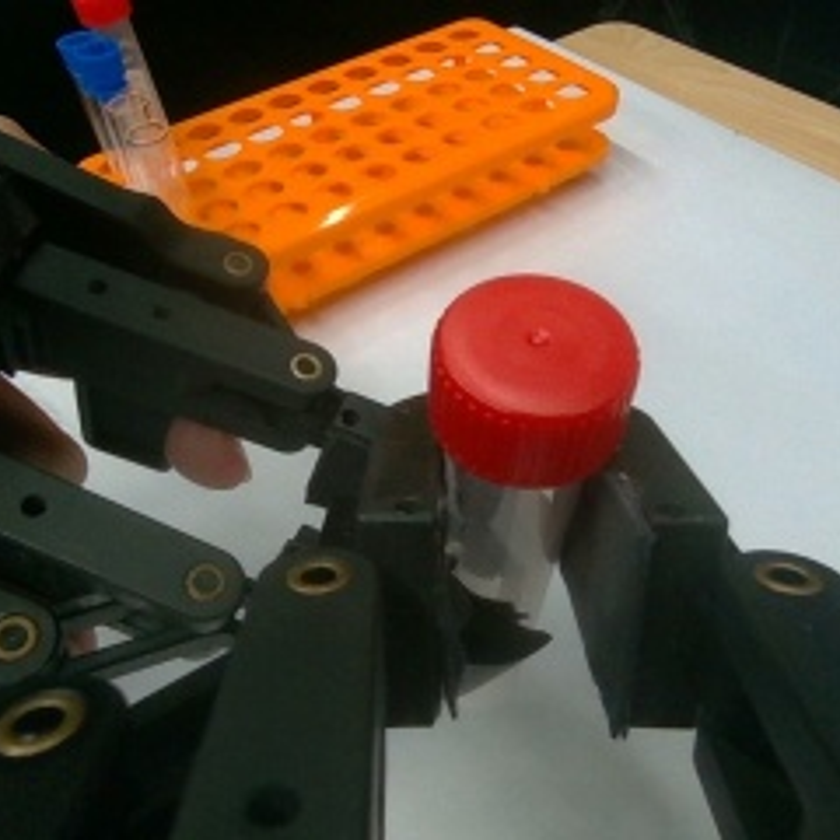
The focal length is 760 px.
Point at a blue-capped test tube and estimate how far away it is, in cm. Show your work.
Position in the image: (131, 127)
Endpoints: (100, 135), (156, 107)
Size in pixels = √((156 − 100)² + (135 − 107)²) = 63 px
Real size ≈ 2.4 cm
Depth = focal length × real size / size in pixels = 760 × 2.4 / 63 = 29.0 cm
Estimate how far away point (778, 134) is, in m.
0.45
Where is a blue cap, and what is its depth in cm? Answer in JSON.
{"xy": [92, 54], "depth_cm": 27.6}
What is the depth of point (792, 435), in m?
0.28
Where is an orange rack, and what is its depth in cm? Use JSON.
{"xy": [376, 155], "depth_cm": 34.1}
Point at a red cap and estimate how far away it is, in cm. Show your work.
Position in the image: (533, 365)
Endpoints: (526, 486), (540, 276)
Size in pixels = √((540 − 526)² + (486 − 276)²) = 210 px
Real size ≈ 2.3 cm
Depth = focal length × real size / size in pixels = 760 × 2.3 / 210 = 8.3 cm
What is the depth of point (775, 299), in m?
0.33
